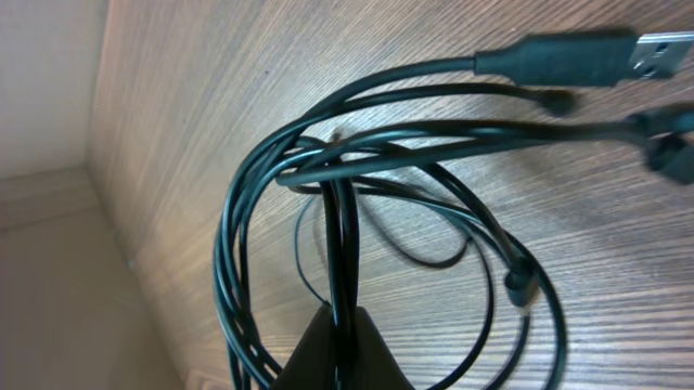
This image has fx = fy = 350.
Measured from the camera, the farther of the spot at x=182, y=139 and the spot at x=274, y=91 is the spot at x=182, y=139.
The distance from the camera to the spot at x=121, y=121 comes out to 58.2cm.
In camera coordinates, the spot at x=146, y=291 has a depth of 80.5cm.
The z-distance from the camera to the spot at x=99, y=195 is 83.7cm.
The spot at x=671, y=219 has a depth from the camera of 14.9cm.
